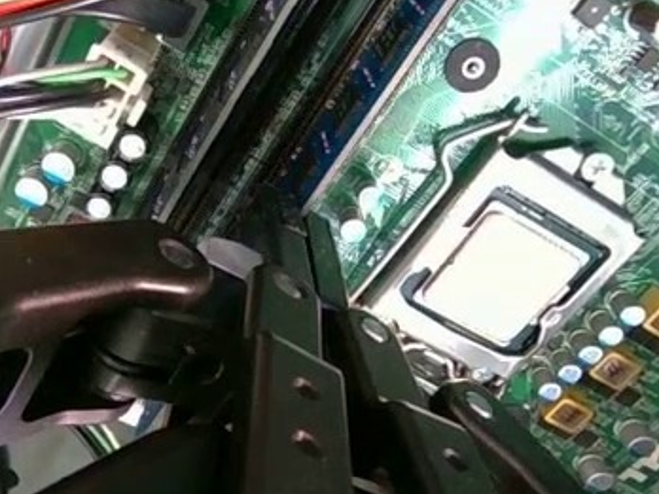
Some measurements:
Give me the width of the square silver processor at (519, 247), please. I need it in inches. 2.2 inches wide.
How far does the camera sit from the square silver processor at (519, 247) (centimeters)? Maybe 18.1 centimeters.
